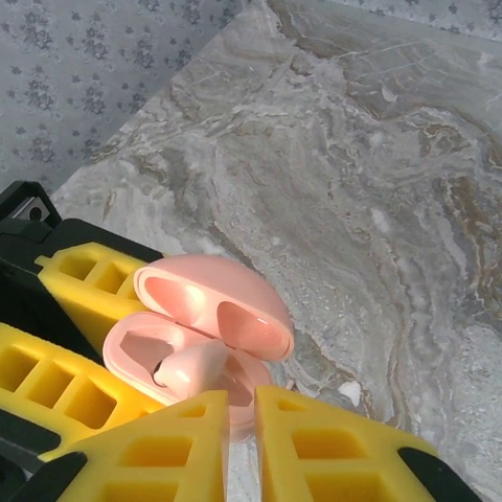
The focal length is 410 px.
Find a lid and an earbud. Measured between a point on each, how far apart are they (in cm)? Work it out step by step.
Lid: at (212, 295), depth: about 10.5 cm
Earbud: at (189, 371), depth: about 10.2 cm
Gap in the image plane: about 2.0 cm
Depth gap = 10.5 - 10.2 = 0.3 cm
Distance = sqrt(gap in the image plane^2 + depth gap^2) = sqrt(2.0^2 + 0.3^2) = 2.0 cm
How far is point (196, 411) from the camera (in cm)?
8.0
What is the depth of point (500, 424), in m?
0.319
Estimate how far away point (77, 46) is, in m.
0.609
